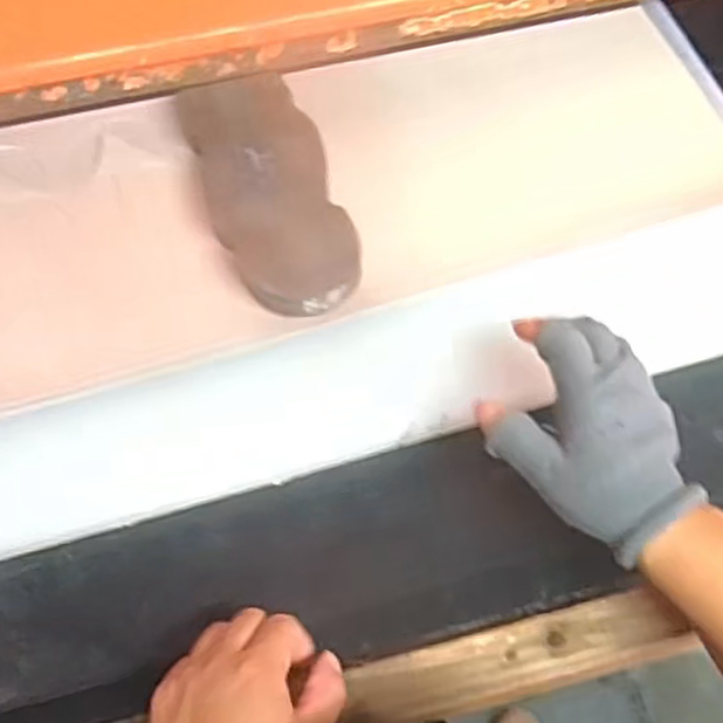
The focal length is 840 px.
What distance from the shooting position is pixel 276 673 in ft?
1.30

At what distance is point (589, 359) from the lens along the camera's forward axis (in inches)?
16.96

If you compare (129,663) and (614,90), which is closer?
(129,663)

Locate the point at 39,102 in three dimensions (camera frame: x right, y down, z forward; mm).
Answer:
(-207, -164, 565)

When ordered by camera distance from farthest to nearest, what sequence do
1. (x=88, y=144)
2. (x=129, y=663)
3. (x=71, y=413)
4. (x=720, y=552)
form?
1. (x=88, y=144)
2. (x=71, y=413)
3. (x=129, y=663)
4. (x=720, y=552)

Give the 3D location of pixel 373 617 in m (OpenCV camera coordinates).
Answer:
(0.007, 0.150, 0.480)

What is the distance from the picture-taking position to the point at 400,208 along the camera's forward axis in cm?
63.0

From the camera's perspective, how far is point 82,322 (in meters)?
0.55

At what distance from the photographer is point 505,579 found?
715 millimetres

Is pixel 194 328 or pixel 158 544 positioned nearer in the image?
pixel 158 544

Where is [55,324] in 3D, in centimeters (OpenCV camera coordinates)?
(-19.7, -2.2, 55.1)

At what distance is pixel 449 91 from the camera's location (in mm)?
663

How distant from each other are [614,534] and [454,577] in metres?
0.33

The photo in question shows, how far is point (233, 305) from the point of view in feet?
1.83

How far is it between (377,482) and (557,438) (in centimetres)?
13.0

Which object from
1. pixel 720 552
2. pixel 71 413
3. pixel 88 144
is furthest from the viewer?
pixel 88 144

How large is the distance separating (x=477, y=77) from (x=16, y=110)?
0.33 meters

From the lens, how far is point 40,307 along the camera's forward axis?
553 millimetres

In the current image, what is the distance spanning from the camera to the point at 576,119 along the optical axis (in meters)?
0.65

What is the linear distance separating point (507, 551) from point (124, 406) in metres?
0.36

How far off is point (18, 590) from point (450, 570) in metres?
0.37

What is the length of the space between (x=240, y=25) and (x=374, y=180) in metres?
0.14

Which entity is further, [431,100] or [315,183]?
[431,100]
